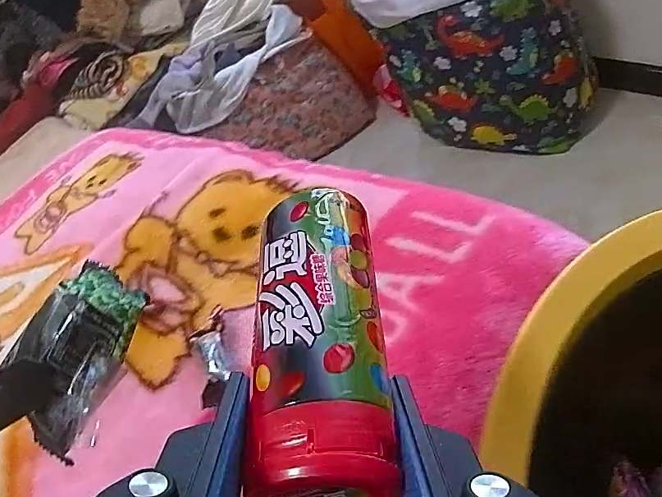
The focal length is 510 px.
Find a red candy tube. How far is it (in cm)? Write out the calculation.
Position in the image: (318, 352)
Endpoints: (251, 354), (386, 358)
Size in the image = sqrt((386 - 251)**2 + (358 - 354)**2) = 135 px
Actual size ~ 3.1 cm
Distance = focal length * actual size / size in the image = 510 * 3.1 / 135 = 11.7 cm
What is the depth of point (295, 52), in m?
1.39
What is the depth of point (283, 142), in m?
1.43
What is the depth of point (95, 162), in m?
0.74
